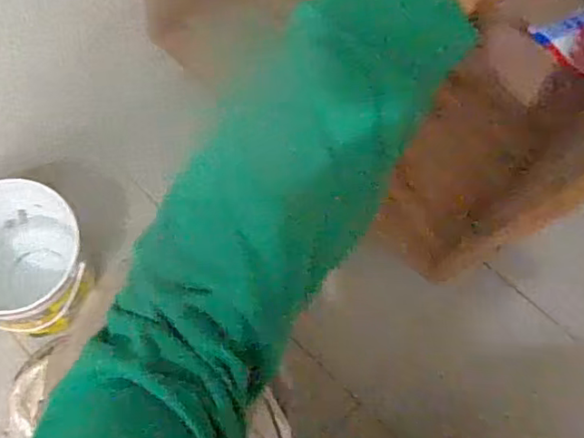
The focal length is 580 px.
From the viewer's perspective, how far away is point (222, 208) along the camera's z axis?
283 mm

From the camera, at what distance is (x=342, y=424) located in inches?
33.82

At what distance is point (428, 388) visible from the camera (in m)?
0.967

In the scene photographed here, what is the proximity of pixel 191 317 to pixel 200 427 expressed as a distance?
0.051 metres

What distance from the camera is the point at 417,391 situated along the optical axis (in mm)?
972

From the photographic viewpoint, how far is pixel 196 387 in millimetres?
269

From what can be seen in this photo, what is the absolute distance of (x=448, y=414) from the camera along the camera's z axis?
0.946 m

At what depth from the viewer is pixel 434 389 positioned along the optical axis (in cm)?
96.2

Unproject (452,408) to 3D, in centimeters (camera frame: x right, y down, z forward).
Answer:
(22.7, 28.6, 94.8)

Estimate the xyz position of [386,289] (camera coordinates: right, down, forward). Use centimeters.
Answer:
(14.0, 11.5, 99.6)

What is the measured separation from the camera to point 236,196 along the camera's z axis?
11.13 inches

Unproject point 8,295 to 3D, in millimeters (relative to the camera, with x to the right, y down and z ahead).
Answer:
(-423, 115, 789)

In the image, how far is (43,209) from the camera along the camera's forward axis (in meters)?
0.752
